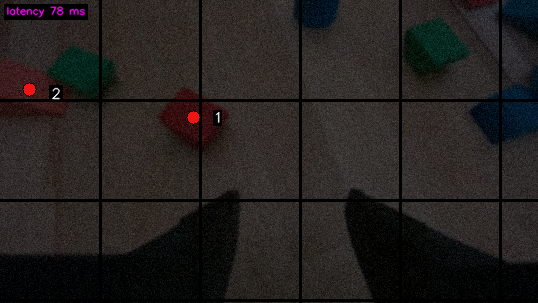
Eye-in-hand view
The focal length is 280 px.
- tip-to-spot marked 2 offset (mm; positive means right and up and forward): [-187, 30, 105]
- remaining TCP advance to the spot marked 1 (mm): 83
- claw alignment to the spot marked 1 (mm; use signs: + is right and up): [-63, 14]
